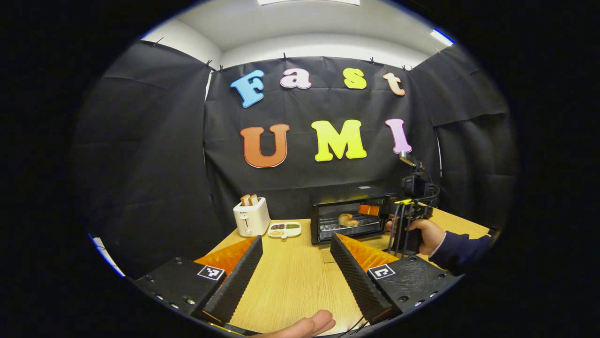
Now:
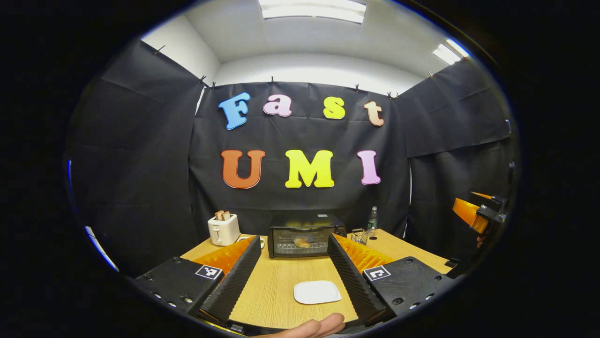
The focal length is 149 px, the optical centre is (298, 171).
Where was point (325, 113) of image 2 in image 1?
[346, 83]
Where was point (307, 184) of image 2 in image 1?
[339, 155]
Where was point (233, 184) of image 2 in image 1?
[257, 163]
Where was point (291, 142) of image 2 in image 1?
[316, 113]
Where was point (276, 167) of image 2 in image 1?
[303, 140]
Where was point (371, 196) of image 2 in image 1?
[404, 166]
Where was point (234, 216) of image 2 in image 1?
[262, 199]
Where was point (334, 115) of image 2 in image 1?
[356, 85]
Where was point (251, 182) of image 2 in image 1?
[277, 159]
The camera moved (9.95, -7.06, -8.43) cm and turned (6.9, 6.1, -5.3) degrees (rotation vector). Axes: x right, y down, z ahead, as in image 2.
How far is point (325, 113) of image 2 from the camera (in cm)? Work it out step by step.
Same point in image 1: (346, 83)
Lens distortion: too large to triangulate
Depth ≈ 108.9 cm
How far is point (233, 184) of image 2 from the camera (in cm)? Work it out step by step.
Same point in image 1: (257, 163)
Lens distortion: small
With the camera's turn undone = (257, 163) rotated by (-6.9, -6.1, 5.3) degrees = (240, 176)
Shift in y = 176 - 184 = -8 px, too small to triangulate
Depth ≈ 93.7 cm
